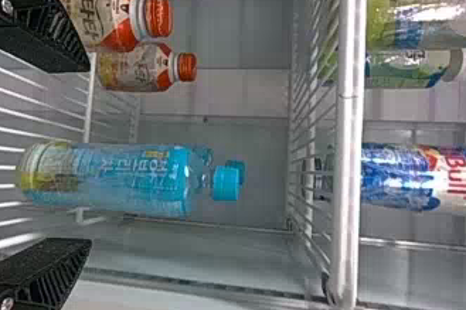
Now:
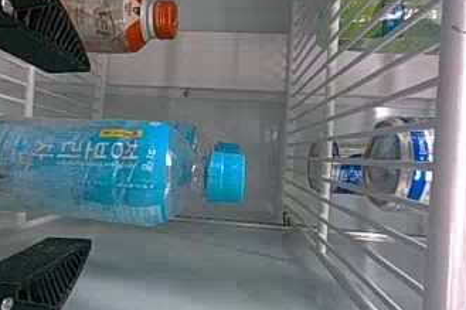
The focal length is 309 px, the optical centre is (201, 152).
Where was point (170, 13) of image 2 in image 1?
[190, 63]
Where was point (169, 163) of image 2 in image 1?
[187, 173]
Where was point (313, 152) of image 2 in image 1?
[304, 167]
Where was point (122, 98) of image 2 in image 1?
[153, 124]
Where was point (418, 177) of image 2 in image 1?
hidden
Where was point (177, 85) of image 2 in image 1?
[198, 113]
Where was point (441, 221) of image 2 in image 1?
[336, 203]
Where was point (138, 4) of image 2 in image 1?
[166, 57]
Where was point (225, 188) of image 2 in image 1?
[225, 191]
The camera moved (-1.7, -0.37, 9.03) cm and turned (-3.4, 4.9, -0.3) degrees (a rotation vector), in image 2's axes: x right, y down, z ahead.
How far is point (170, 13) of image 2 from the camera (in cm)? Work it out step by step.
Match in image 1: (190, 63)
Lens distortion: small
With the camera's turn undone = (190, 63) rotated by (3.4, -4.9, 0.3) degrees = (163, 42)
Parallax in y = 42 - 13 = 29 px
Pixels from centre = 42 - 152 = -110 px
Depth = (focal length * move down - pixels from centre * move ahead) / parallax = (309 * (-0.37) - (-110) * 9.03) / 29 = (-114.33 - (-993.3)) / 29 = 878.97 / 29 = 30.3 cm
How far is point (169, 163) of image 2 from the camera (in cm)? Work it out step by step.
Match in image 1: (187, 173)
Lens distortion: small
With the camera's turn undone = (187, 173) rotated by (3.4, -4.9, 0.3) degrees = (160, 155)
Parallax in x = 160 - 169 = -9 px, too small to triangulate
Estimated depth ~ 17.3 cm
